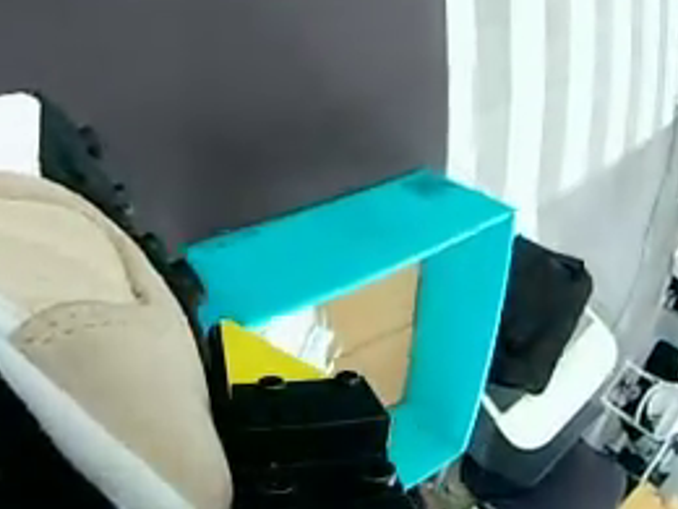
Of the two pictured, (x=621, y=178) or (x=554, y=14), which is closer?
(x=554, y=14)

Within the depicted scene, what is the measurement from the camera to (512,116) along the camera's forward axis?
195.8 centimetres

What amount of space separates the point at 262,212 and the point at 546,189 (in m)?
2.06

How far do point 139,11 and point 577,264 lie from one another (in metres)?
1.35

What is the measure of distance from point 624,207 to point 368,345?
2897 mm

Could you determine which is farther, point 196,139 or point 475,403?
point 475,403

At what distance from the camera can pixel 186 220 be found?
483 mm

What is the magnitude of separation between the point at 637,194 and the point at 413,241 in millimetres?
3206

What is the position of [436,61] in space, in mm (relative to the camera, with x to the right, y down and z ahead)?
(116, -205, 579)

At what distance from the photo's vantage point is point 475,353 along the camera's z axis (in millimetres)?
646

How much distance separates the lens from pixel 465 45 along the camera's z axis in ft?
5.48

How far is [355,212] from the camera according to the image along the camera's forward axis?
1.773 ft

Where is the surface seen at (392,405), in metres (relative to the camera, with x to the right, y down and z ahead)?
(0.088, 0.225, 0.800)

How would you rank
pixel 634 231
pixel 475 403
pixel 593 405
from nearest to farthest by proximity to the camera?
pixel 475 403 < pixel 593 405 < pixel 634 231

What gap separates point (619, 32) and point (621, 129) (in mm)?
526

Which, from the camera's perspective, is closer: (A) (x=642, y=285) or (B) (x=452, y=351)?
(B) (x=452, y=351)

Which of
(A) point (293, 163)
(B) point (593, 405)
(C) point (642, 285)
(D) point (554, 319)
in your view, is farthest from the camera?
(C) point (642, 285)

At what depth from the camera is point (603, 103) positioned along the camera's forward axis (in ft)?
7.89

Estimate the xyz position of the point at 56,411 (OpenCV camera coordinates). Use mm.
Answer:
(-36, 23, 65)

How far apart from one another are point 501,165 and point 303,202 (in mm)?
1643

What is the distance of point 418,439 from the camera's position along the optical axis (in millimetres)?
740

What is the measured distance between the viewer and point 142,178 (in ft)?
1.45

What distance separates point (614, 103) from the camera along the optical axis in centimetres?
248.1
